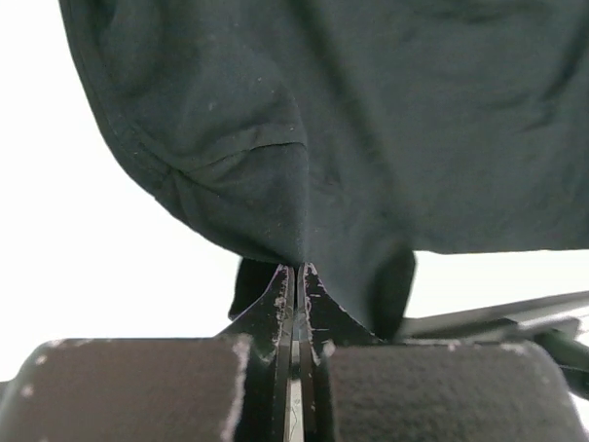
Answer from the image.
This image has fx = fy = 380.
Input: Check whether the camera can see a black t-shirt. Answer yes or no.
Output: Yes
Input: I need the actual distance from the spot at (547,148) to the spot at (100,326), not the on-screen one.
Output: 385 millimeters
